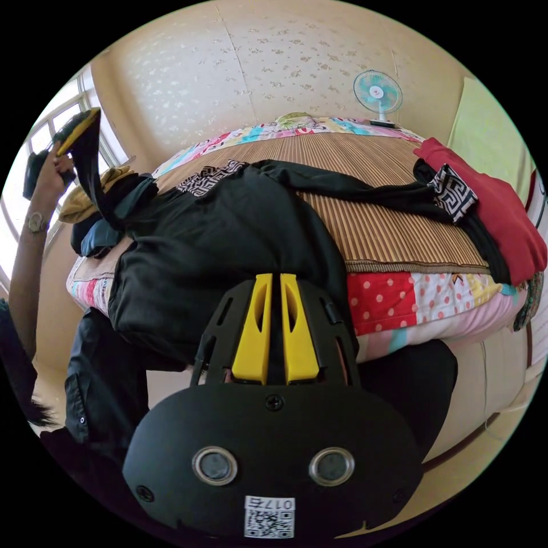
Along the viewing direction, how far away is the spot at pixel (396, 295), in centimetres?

18.0 cm.

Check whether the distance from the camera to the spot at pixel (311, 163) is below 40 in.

Yes.

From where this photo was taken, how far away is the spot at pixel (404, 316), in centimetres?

17.0 cm.

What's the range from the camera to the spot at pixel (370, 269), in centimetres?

19.7 cm.

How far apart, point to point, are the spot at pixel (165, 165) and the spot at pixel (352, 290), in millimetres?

1926 mm.

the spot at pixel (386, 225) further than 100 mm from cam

Yes.

